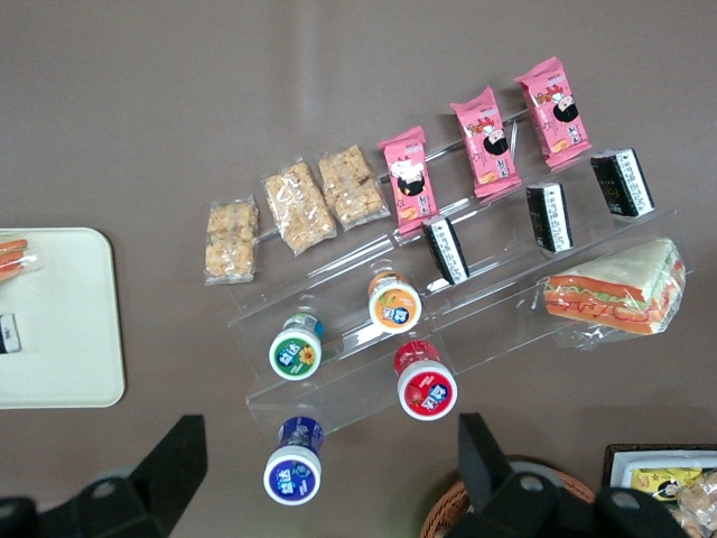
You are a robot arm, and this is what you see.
Ignore everything else; how wide is the lid at (292, 473), in m?
0.054m.
